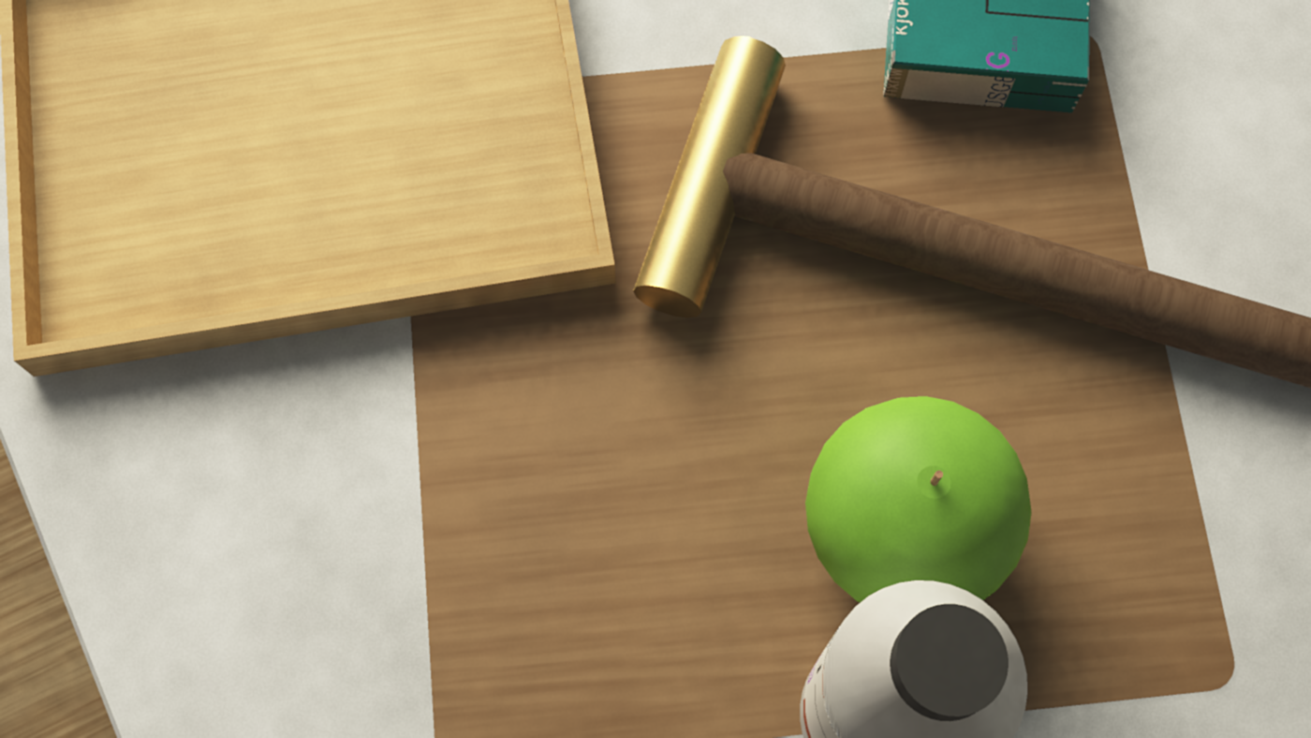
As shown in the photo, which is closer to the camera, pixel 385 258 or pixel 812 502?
pixel 812 502

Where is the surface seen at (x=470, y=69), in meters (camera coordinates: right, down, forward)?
(-0.075, -0.121, 0.628)

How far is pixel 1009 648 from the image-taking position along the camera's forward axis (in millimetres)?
450

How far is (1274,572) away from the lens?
1.852 feet

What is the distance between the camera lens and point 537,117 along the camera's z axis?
62.1 centimetres

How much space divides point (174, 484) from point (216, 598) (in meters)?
0.047

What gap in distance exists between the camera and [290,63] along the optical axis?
24.80 inches

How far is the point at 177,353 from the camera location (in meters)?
0.594

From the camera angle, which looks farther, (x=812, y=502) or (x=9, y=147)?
(x=9, y=147)

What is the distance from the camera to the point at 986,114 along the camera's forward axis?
624 millimetres

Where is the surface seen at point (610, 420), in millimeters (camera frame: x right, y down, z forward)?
(-17, 20, 584)

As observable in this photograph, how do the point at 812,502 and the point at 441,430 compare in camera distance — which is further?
the point at 441,430

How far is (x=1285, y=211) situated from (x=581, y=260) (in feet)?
0.909

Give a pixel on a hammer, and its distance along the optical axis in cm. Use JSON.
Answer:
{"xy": [923, 239], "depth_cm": 58.1}

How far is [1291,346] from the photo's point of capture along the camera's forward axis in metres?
0.566

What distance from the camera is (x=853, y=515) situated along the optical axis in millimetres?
509

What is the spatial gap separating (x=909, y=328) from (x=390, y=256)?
20.2 centimetres

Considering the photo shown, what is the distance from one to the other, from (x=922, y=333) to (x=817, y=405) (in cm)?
5.0
